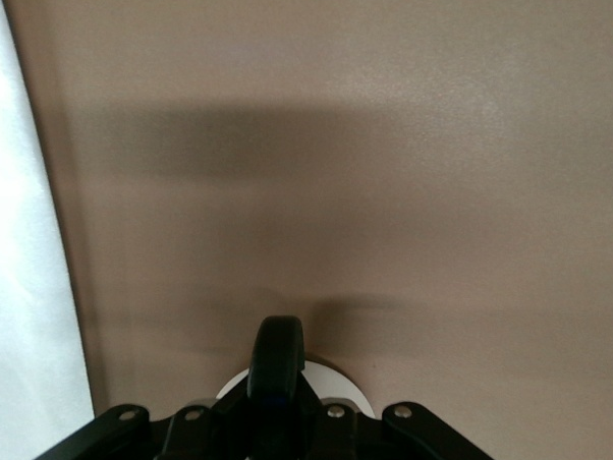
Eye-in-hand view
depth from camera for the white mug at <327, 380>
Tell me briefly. 188 mm or so.
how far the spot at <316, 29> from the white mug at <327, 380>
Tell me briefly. Roughly 155 mm in a straight line.
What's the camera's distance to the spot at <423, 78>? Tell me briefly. Looks like 158 mm.
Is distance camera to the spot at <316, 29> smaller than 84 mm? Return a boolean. False
